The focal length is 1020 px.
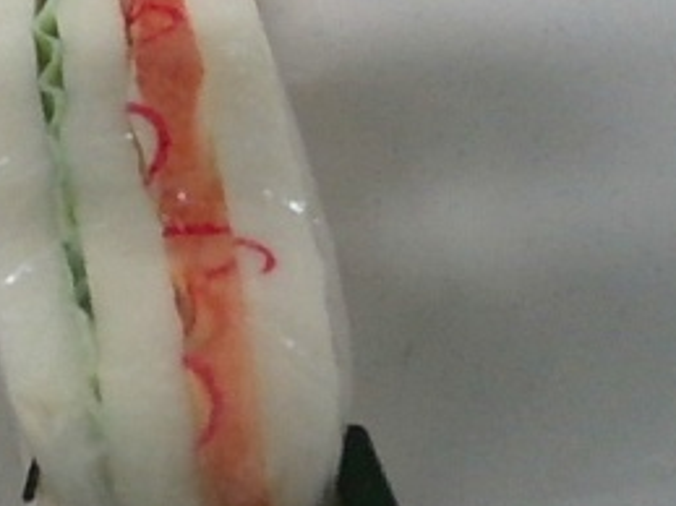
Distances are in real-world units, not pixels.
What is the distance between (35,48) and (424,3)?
0.091 metres

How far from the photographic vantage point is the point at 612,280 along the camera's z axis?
0.237 metres

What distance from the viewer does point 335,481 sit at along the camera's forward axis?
0.139m

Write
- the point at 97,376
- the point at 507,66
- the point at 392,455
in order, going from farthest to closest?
the point at 392,455
the point at 507,66
the point at 97,376

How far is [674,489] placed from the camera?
257mm

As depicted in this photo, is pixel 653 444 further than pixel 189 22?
Yes

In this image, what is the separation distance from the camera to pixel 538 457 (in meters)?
0.248

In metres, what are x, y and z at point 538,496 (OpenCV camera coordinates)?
(0.045, 0.055, 0.251)

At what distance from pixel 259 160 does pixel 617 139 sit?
0.373 ft

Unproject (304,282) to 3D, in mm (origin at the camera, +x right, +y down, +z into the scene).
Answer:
(-5, 4, 135)

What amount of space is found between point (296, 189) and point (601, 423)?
136 millimetres

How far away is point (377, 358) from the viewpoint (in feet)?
0.765

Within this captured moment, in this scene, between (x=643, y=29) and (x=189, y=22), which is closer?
(x=189, y=22)

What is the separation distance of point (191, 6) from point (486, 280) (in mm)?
107

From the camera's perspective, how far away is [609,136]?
0.742 feet

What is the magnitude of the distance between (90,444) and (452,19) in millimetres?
124

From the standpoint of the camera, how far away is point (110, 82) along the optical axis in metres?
0.142

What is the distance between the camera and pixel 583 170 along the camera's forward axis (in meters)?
0.228

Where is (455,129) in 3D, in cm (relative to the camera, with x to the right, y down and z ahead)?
(2.4, -2.7, 21.9)

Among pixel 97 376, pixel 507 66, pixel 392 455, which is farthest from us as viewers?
pixel 392 455

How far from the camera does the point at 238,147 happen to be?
0.138 m
